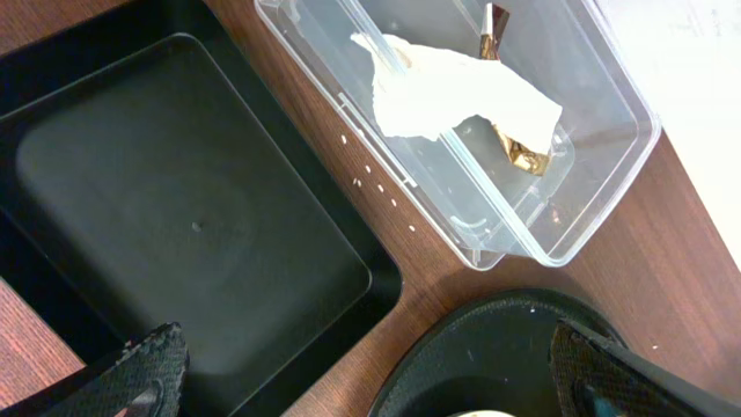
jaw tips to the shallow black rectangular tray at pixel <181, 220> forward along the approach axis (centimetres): 17.0
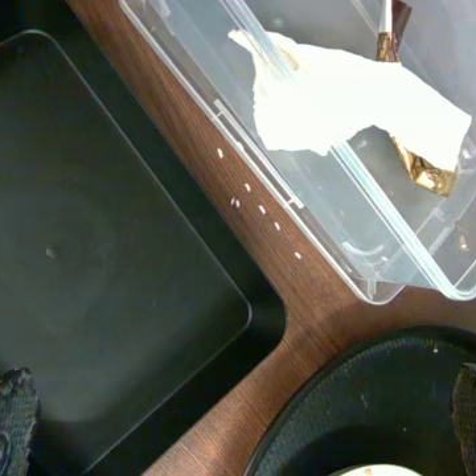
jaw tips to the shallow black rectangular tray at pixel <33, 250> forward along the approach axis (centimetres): 16.9
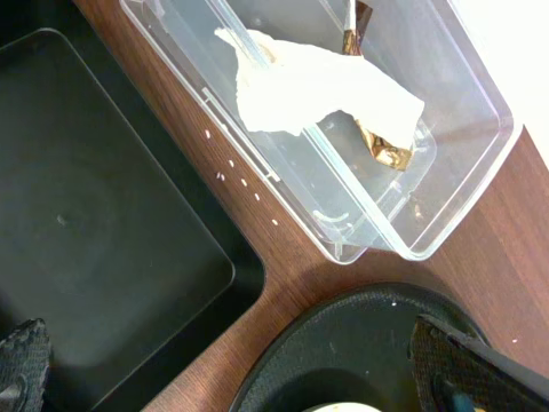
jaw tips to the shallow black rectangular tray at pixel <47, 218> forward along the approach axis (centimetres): 17.0
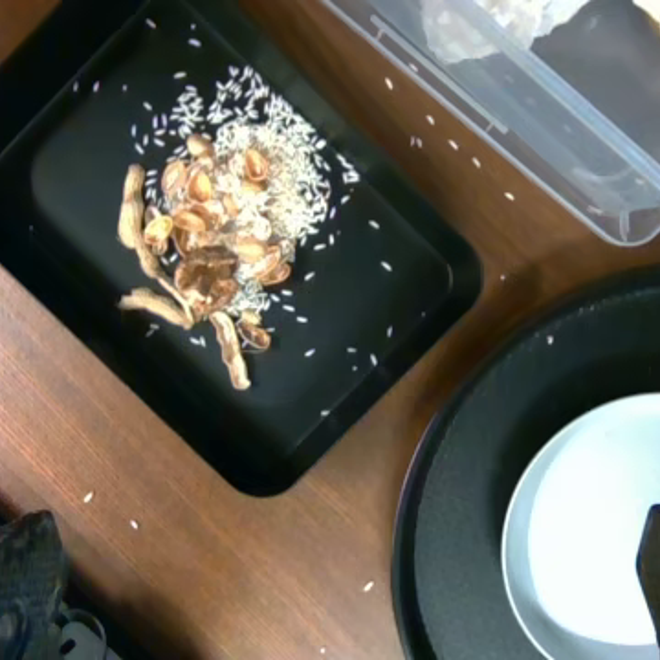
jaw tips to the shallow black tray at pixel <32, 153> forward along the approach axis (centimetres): 29.5
